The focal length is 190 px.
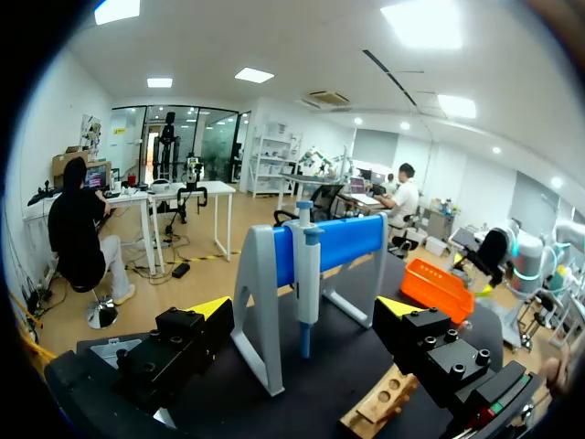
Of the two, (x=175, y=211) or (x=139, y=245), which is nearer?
(x=139, y=245)

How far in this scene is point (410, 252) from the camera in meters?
2.890

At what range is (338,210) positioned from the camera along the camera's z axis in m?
2.505

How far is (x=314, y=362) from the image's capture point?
317 millimetres

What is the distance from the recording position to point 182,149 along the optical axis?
13.841ft

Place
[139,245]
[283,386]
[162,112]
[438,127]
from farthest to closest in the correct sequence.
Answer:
[162,112] > [438,127] > [139,245] > [283,386]

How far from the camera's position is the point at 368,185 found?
467.9cm

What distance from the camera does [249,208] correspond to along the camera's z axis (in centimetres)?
359.1

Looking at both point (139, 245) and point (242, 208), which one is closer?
point (139, 245)

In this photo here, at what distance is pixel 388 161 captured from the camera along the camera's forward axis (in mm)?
5009

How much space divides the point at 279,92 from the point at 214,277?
409.8 cm

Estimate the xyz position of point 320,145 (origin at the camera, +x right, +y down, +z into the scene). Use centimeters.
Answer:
(52.5, -243.0, 530.7)

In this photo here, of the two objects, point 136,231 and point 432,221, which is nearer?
point 136,231

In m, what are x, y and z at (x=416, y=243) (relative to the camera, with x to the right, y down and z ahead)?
(1.207, 0.156, 1.808)

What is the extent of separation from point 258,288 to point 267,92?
4800 mm

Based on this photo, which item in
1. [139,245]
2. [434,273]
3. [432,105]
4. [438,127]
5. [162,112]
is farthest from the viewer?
[162,112]

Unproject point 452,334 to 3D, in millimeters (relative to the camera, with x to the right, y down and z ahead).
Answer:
(58, 41, 50)

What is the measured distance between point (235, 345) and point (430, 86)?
327.2 centimetres

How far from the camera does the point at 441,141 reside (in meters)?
3.697

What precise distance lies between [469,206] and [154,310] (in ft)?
19.175

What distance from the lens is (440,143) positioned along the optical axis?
3737 mm

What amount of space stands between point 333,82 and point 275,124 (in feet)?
6.485

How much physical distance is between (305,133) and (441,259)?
4.487 m
